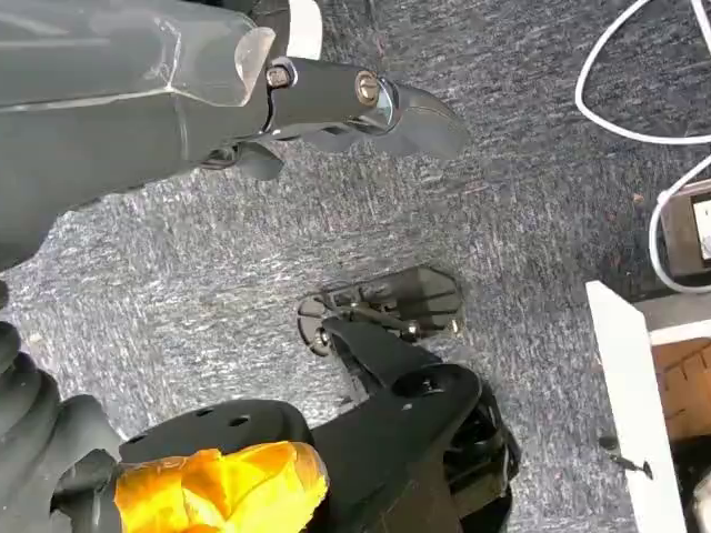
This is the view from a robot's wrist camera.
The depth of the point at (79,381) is 88 cm.
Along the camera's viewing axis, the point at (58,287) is 83 cm out.
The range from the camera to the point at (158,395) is 84 cm.
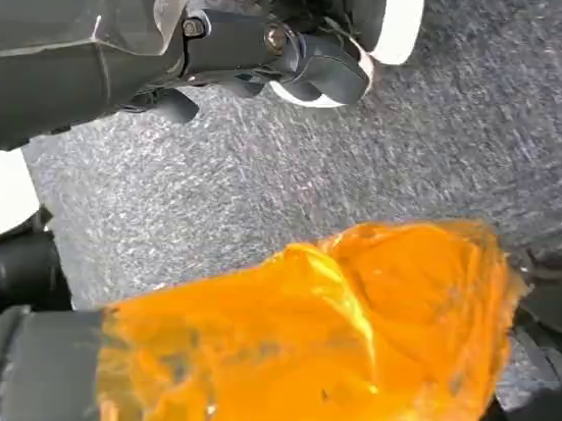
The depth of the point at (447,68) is 58 cm.
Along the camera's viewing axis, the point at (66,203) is 120 cm out.
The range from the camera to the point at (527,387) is 59 cm.
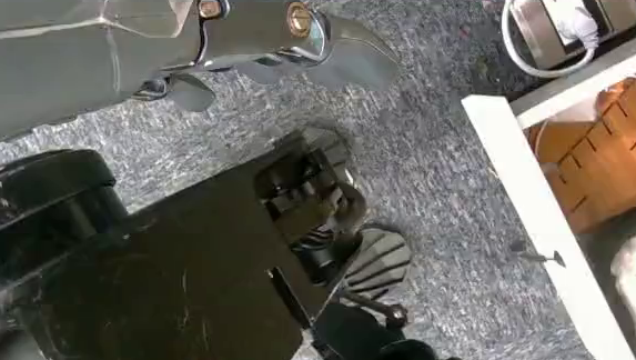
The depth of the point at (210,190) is 22 cm.
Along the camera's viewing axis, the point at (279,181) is 28 cm out.
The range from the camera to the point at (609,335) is 60 cm.
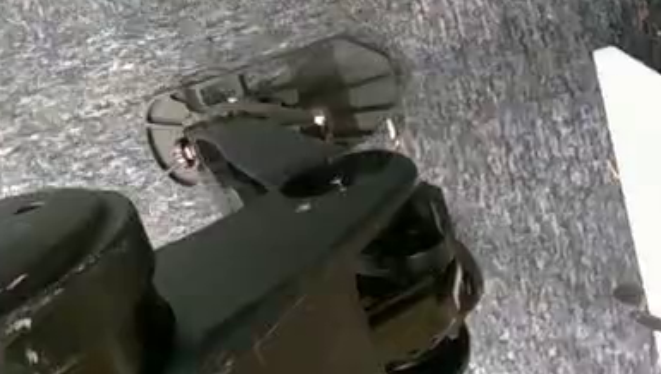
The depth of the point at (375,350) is 25 cm.
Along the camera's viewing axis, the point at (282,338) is 21 cm out.
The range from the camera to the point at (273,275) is 23 cm.
